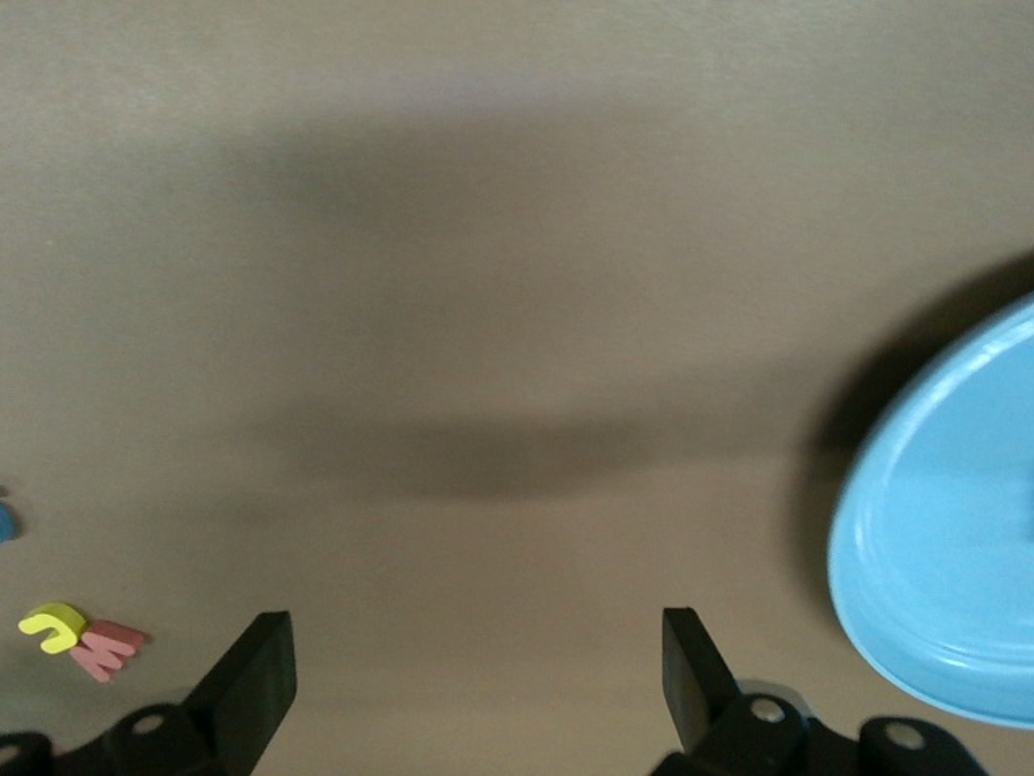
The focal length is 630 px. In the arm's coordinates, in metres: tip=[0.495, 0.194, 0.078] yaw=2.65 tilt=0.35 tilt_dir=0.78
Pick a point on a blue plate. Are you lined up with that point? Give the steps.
Blue plate: at (931, 542)
Spot straight below the gripper: (512, 452)
Error right in the image ≈ 0.159 m
Error up in the image ≈ -0.030 m
Image right, in the arm's axes = (cos(yaw), sin(yaw)) = (cos(2.65), sin(2.65)) = (-0.882, 0.472)
Image up, in the arm's axes = (-sin(yaw), cos(yaw)) = (-0.472, -0.882)
Move = error right * image right + error up * image up = 0.159 * (-0.882, 0.472) + (-0.030) * (-0.472, -0.882) = (-0.126, 0.102) m
Target = tip + move = (0.495, 0.194) + (-0.126, 0.102) = (0.369, 0.296) m
Distance to move = sqrt((-0.126)^2 + 0.102^2) = 0.162 m
Lined up (within 0.02 m)? 0.162 >= 0.02, so no
